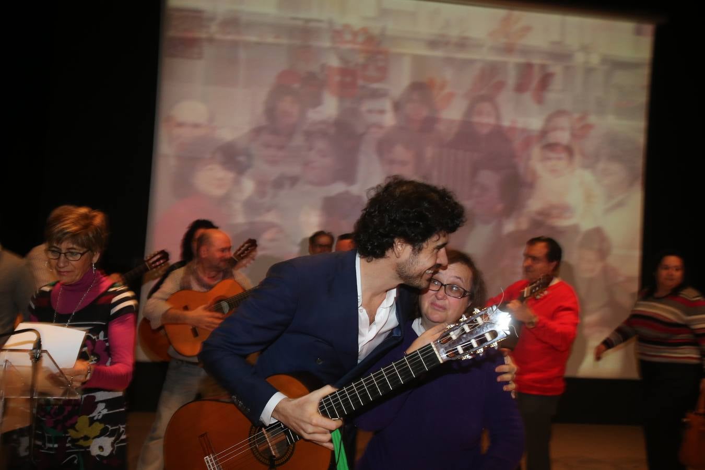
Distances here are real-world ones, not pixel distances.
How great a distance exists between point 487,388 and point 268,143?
4243 millimetres

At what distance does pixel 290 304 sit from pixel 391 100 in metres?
4.37

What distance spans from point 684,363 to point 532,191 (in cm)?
265

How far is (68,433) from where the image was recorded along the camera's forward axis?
2.47 metres

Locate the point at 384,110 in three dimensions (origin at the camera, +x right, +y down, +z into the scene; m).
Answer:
(0.32, -1.24, 6.12)

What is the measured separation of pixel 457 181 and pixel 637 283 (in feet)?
7.25

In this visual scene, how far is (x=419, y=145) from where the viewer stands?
6168 millimetres

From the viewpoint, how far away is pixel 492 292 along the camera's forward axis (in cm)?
600

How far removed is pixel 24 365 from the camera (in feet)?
6.66

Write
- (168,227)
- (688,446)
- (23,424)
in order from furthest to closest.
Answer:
(168,227), (688,446), (23,424)

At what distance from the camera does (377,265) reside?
2.27 m

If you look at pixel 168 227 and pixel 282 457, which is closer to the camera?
pixel 282 457

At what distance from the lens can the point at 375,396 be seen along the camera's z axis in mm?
2039

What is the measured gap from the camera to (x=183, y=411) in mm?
2451

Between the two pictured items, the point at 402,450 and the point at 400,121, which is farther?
the point at 400,121

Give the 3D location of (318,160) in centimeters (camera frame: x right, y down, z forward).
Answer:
(-33, -73, 604)

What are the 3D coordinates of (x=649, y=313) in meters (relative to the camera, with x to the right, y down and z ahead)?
(2.03, 0.54, 4.20)

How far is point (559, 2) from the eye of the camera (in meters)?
6.34

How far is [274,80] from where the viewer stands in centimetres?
598

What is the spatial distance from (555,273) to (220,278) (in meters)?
2.38

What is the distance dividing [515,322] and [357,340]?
6.34ft

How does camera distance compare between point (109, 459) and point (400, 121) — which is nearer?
point (109, 459)

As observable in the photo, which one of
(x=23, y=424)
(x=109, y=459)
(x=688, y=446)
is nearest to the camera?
(x=23, y=424)
